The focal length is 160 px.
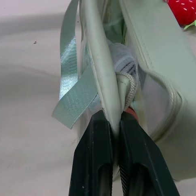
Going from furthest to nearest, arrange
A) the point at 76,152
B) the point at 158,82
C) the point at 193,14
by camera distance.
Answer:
the point at 193,14 > the point at 158,82 > the point at 76,152

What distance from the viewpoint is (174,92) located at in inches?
3.21

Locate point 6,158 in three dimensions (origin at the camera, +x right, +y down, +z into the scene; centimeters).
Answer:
(-11.9, 7.8, 20.3)

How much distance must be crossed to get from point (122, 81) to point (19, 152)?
7.36 inches

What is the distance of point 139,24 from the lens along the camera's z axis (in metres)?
0.126

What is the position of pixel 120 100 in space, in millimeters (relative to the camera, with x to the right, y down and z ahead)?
(11, 2, 81)

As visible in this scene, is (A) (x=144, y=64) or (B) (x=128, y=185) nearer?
(B) (x=128, y=185)

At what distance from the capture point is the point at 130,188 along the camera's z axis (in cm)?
6.5

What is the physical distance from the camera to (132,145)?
0.064 m

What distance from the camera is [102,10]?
14.0 cm

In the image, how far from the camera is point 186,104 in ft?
0.272

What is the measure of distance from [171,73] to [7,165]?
214 millimetres

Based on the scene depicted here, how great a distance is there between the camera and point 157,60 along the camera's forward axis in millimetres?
110

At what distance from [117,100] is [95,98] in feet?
0.066

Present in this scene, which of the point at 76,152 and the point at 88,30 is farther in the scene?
the point at 88,30

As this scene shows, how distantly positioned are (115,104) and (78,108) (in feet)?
0.131

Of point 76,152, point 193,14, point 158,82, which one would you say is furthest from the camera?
point 193,14

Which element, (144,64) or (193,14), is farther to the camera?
(193,14)

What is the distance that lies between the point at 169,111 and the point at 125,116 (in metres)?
0.024

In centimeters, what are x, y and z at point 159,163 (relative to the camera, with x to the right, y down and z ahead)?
(2.4, 2.5, 6.1)

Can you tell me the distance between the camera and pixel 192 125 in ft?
0.281

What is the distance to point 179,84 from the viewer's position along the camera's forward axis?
9.5 centimetres

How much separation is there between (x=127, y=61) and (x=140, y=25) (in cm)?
4.0
